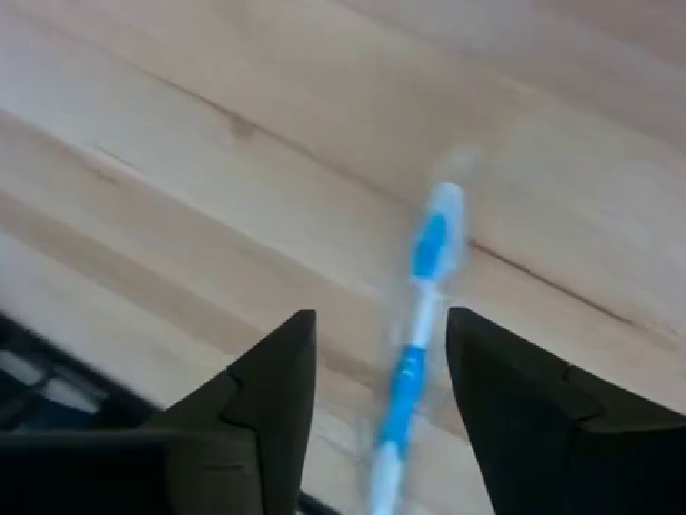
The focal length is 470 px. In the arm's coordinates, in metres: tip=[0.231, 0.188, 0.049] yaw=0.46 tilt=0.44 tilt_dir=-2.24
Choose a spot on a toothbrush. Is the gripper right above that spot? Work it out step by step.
Toothbrush: at (436, 259)
Spot straight below the gripper: (434, 250)
Error right in the image ≈ 0.001 m
Error up in the image ≈ -0.003 m
Image right, in the arm's axes = (cos(yaw), sin(yaw)) = (cos(0.46), sin(0.46)) = (0.896, 0.444)
Image up, in the arm's axes = (-sin(yaw), cos(yaw)) = (-0.444, 0.896)
Move = error right × image right + error up × image up = 0.001 × (0.896, 0.444) + (-0.003) × (-0.444, 0.896) = (0.002, -0.002) m
New position = tip + move = (0.231, 0.188) + (0.002, -0.002) = (0.233, 0.186) m
Distance to move = √(0.002² + (-0.002)²) = 0.003 m
Lined up (within 0.02 m)? 0.003 < 0.02, so yes
